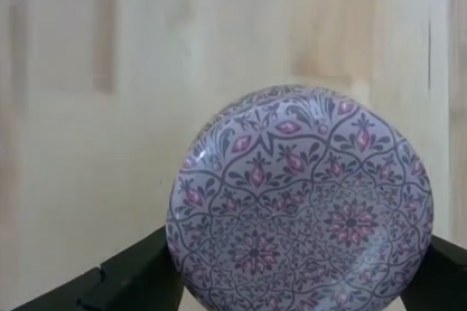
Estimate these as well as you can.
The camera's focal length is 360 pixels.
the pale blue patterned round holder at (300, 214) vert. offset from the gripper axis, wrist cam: 2 cm up
